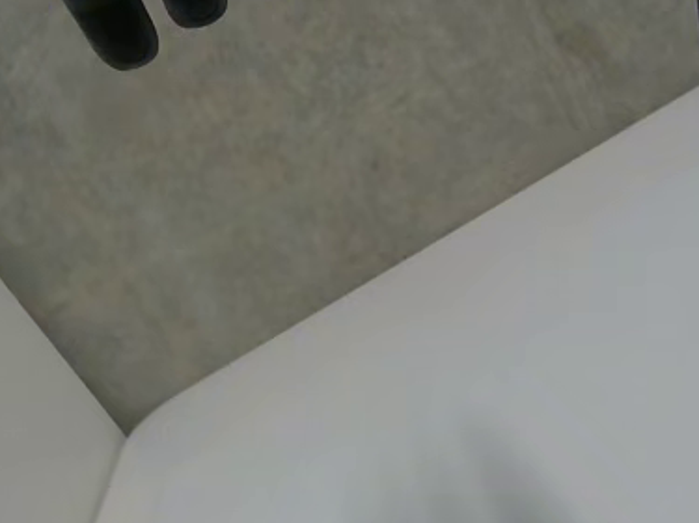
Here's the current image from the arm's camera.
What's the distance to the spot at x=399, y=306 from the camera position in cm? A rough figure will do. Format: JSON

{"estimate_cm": 65}

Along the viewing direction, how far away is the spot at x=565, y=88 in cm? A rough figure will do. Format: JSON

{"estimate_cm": 72}

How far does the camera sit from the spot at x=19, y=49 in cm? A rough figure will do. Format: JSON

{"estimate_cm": 67}

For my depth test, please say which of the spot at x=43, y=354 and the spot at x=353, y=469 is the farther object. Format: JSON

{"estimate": "spot at x=43, y=354"}

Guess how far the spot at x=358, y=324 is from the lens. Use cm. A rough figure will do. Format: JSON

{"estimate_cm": 67}

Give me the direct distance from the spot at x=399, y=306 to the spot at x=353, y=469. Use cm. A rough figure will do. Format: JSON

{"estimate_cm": 21}

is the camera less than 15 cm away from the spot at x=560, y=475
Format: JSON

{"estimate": false}

